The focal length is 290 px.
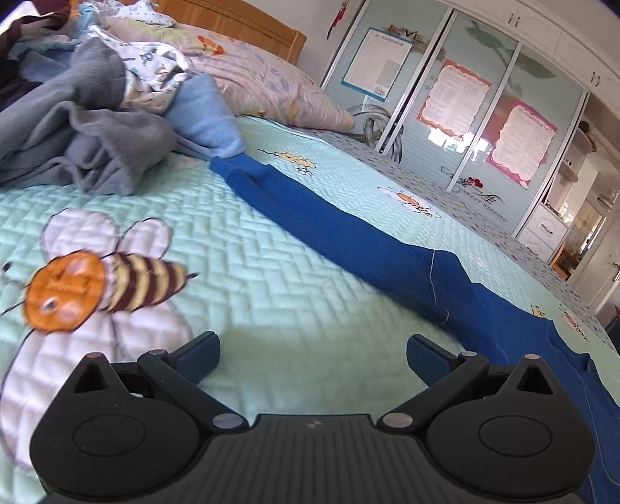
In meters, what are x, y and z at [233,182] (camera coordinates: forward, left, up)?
(0.311, 0.092, 0.099)

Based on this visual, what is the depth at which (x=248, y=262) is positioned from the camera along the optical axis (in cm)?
21.7

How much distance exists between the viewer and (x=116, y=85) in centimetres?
20.0

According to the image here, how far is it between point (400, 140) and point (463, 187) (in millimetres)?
632

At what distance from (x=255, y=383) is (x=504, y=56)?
2.695 m

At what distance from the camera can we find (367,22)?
1.777 m

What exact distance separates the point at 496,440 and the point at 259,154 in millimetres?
502

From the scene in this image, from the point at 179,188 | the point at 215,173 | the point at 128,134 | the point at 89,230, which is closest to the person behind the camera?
the point at 89,230

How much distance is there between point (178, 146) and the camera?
340 mm

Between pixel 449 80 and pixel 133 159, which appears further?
pixel 449 80

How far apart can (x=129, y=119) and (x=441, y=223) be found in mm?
612

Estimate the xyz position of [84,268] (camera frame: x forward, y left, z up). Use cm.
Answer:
(13.6, 14.0, 0.0)

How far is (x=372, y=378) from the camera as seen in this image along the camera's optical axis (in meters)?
0.169

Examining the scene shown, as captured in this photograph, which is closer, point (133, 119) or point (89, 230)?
point (89, 230)

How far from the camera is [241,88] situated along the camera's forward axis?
0.630m

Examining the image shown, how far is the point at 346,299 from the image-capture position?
9.04 inches

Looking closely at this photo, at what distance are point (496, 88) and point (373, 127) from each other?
1.132 m

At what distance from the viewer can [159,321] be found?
0.457 feet

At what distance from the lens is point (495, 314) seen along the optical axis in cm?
30.7

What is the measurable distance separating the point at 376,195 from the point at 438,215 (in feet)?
0.723

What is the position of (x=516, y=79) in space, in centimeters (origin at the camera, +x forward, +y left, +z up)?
(149.4, -160.6, 149.9)

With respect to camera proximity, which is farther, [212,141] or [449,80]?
[449,80]

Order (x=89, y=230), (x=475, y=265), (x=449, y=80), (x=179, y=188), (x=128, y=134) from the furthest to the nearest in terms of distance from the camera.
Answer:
1. (x=449, y=80)
2. (x=475, y=265)
3. (x=179, y=188)
4. (x=128, y=134)
5. (x=89, y=230)
